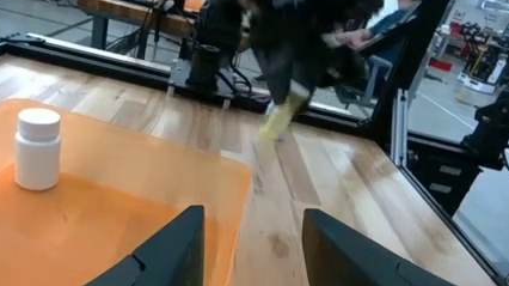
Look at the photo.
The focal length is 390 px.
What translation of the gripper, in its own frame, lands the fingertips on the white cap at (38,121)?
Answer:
Left by 18.0 cm / down by 3.0 cm / forward by 24.4 cm.
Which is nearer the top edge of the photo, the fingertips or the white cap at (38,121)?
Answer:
The white cap at (38,121).
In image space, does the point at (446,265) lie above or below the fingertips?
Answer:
Below.
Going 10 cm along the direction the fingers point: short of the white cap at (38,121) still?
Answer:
Yes.
